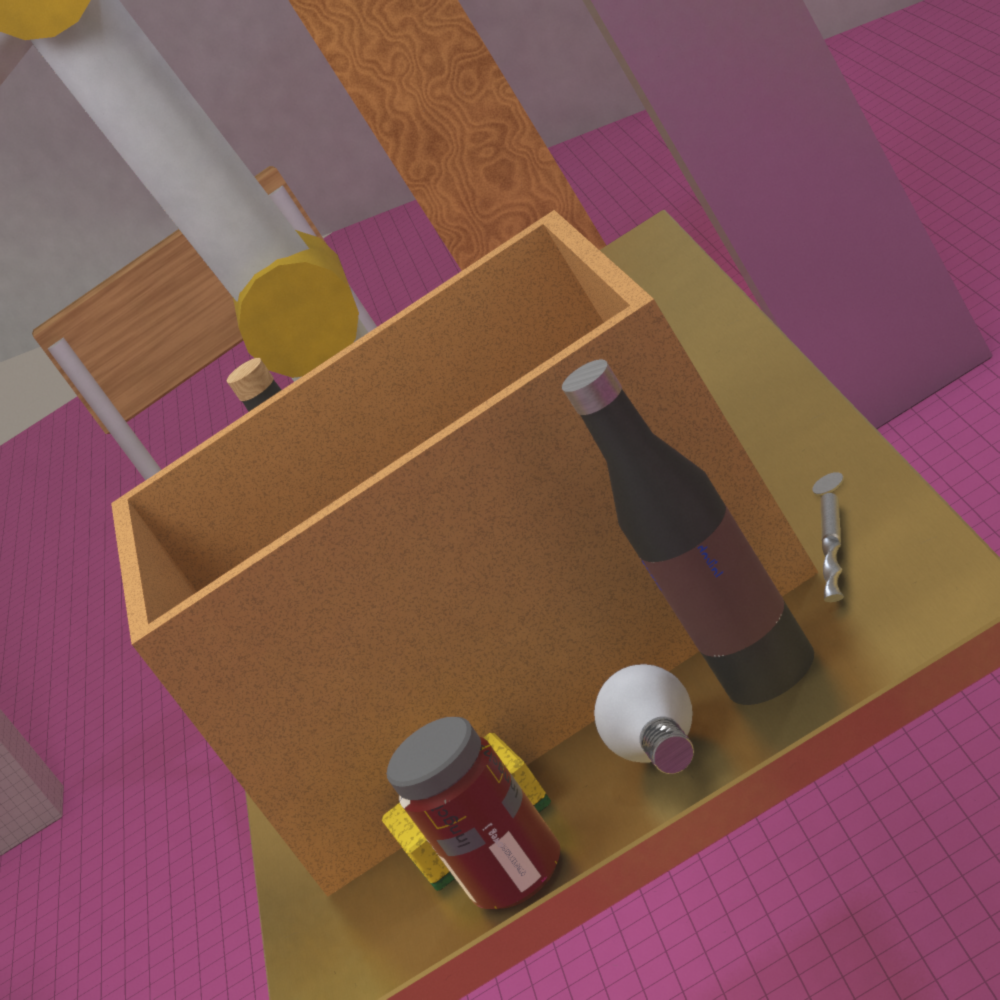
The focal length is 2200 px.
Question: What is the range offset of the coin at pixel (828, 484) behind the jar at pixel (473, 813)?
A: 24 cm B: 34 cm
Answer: A: 24 cm

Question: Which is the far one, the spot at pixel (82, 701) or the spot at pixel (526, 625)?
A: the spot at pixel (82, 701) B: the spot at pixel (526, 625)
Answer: A: the spot at pixel (82, 701)

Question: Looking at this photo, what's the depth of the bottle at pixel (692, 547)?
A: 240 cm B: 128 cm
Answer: B: 128 cm

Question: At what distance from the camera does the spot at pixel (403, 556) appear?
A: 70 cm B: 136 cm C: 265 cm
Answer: B: 136 cm

